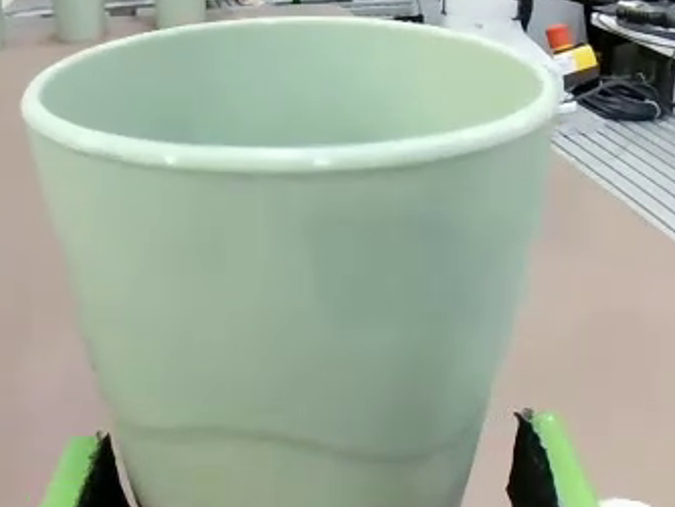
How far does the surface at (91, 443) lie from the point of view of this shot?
around 4.9 inches
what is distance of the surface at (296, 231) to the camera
around 3.3 inches
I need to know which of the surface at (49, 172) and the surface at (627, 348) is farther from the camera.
the surface at (627, 348)
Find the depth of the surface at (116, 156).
around 3.3 inches
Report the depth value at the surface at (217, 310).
around 3.6 inches
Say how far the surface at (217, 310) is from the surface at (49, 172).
around 1.2 inches
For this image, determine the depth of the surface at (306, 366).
around 3.8 inches
